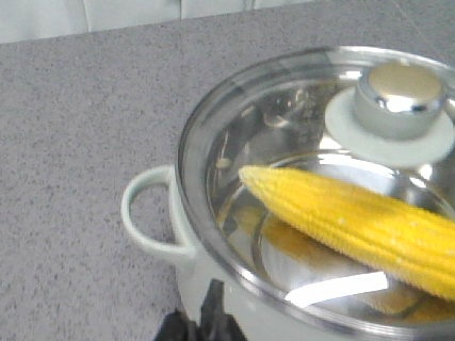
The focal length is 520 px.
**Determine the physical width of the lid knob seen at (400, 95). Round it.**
Approximately 4 centimeters.

